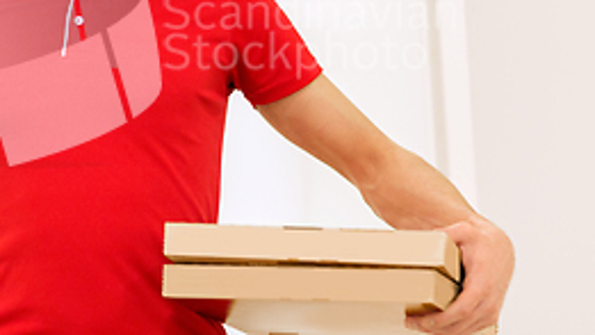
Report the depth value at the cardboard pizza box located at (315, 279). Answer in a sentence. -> The estimated depth of the cardboard pizza box located at (315, 279) from the camera is 1700 mm.
